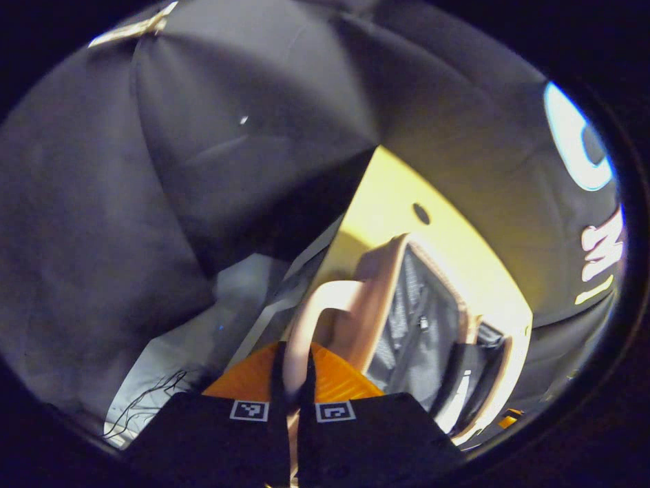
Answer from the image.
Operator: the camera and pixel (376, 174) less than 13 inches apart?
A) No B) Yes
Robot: A
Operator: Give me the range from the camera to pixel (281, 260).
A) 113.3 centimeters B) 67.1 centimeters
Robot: A
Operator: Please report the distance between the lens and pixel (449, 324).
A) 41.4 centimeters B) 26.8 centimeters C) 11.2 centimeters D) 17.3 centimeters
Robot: B
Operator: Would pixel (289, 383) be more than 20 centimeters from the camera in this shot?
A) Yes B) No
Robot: B
